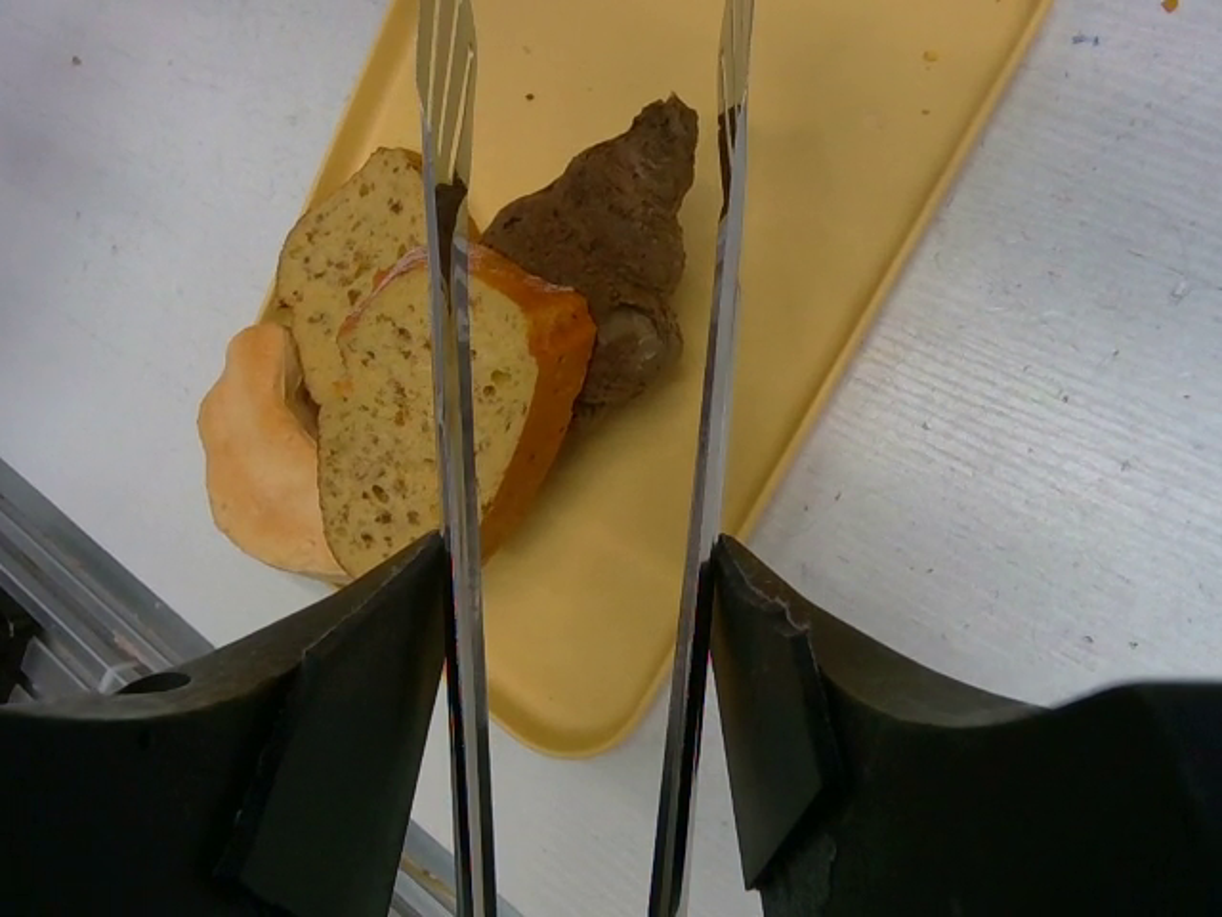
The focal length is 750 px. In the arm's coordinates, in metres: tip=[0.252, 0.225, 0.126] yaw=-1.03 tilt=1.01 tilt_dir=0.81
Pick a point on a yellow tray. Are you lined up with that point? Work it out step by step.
Yellow tray: at (875, 94)
Spot straight below the gripper: (720, 541)
Error right in the picture ≈ 0.053 m
Error up in the picture ≈ 0.140 m
Picture right, in the arm's axes = (cos(yaw), sin(yaw)) = (cos(-1.03), sin(-1.03)) = (0.515, -0.857)
Picture up, in the arm's axes = (-sin(yaw), cos(yaw)) = (0.857, 0.515)
Move = error right × picture right + error up × picture up = 0.053 × (0.515, -0.857) + 0.140 × (0.857, 0.515) = (0.147, 0.027) m
New position = tip + move = (0.252, 0.225) + (0.147, 0.027) = (0.399, 0.252) m
Length of the move = √(0.147² + 0.027²) = 0.149 m
Lined up (within 0.02 m)? 0.149 ≥ 0.02, so no
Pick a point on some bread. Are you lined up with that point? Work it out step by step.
Bread: at (260, 453)
Spot straight below the gripper: (720, 541)
Error right in the picture ≈ -0.160 m
Error up in the picture ≈ 0.029 m
Picture right, in the arm's axes = (cos(yaw), sin(yaw)) = (cos(-1.03), sin(-1.03)) = (0.515, -0.857)
Picture up, in the arm's axes = (-sin(yaw), cos(yaw)) = (0.857, 0.515)
Move = error right × picture right + error up × picture up = -0.160 × (0.515, -0.857) + 0.029 × (0.857, 0.515) = (-0.058, 0.152) m
New position = tip + move = (0.252, 0.225) + (-0.058, 0.152) = (0.194, 0.377) m
Length of the move = √((-0.058)² + 0.152²) = 0.163 m
Lined up (within 0.02 m)? 0.163 ≥ 0.02, so no
